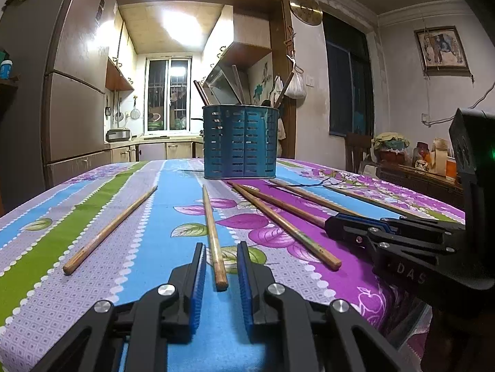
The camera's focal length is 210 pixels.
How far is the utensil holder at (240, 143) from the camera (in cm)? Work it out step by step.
Actual size ≈ 14.0 cm
Opposite edges: (203, 142), (276, 142)
Apparent size = 276 - 203 = 73 px
Distance from the camera = focal length * actual size / apparent size = 210 * 14.0 / 73 = 40.3 cm
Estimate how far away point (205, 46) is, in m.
2.662
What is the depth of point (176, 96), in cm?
321.9
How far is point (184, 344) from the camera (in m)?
0.069
